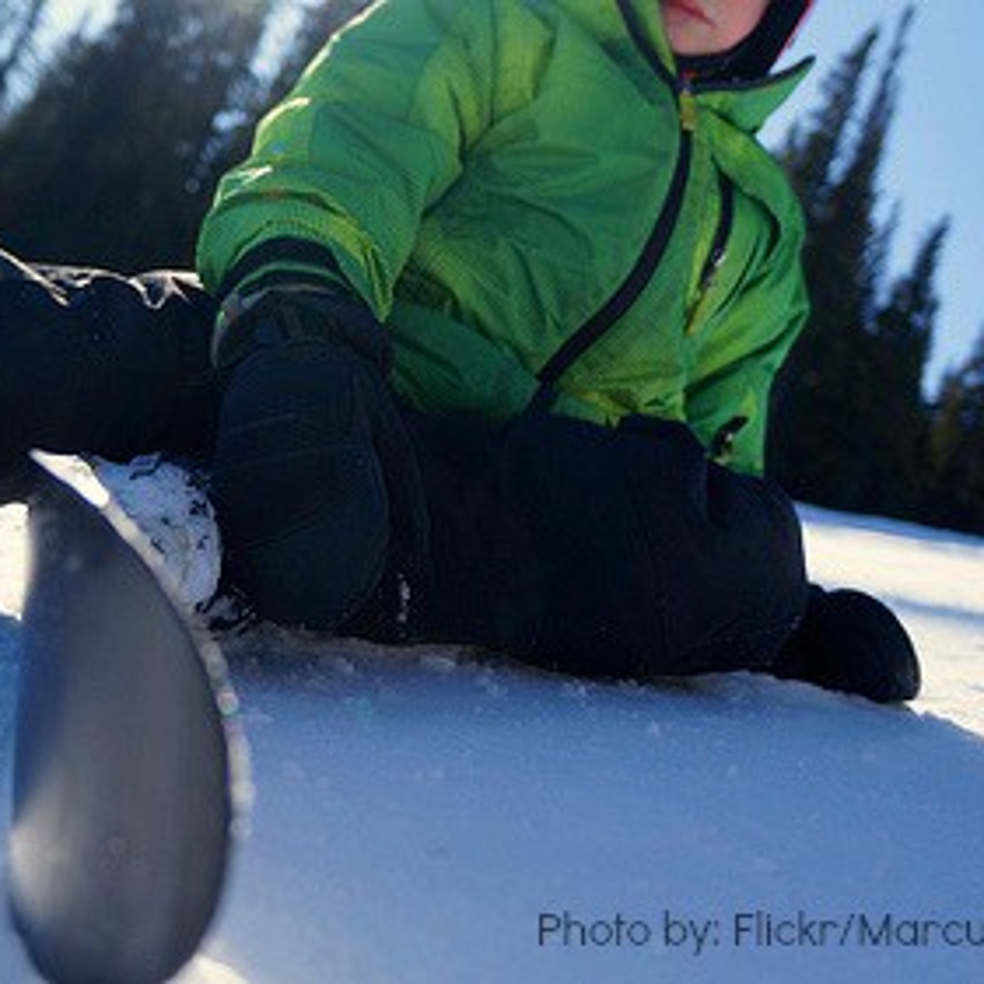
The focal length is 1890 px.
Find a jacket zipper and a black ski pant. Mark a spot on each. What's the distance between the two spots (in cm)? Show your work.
Jacket zipper: at (712, 253), depth ≈ 115.9 cm
Black ski pant: at (113, 379), depth ≈ 97.7 cm
Gap across the image ≈ 35.6 cm
Depth gap = 115.9 - 97.7 = 18.2 cm
Straight-line distance = √(gap across the image² + depth gap²) = √(35.6² + 18.2²) = 40.0 cm
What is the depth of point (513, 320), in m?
1.070
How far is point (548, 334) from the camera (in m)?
1.077
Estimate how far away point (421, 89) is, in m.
1.015
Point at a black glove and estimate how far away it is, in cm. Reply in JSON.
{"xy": [316, 463], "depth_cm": 82.6}
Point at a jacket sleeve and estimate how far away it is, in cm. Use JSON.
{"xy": [751, 369], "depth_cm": 127.9}
